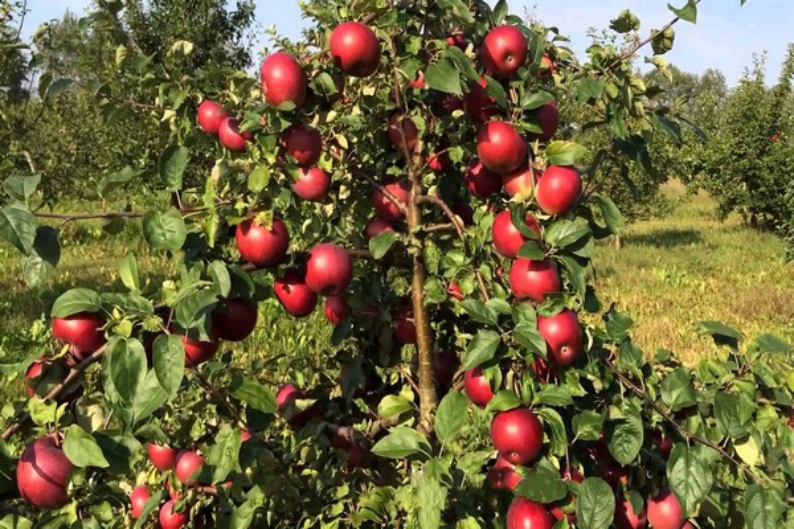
Work out how far the red apple seen at (44, 474) is from the camera's viewpoint. Give it in feet. Leave out the unit. Answer: 3.8
How far from the camera would you say the green leaf seen at (688, 478) is? Give it in feet. Leave out the unit. Answer: 4.1
If you measured from the camera, would point (629, 87) or point (123, 324) be closer? Answer: point (123, 324)
Quick check: how far is the green leaf seen at (688, 478) from the red apple seen at (44, 474)? Give it in feet. Leave out the unit. Answer: 2.3
How far into the scene is point (564, 181), counting from the camera? Give it in feet. Leave out the unit. Answer: 4.2
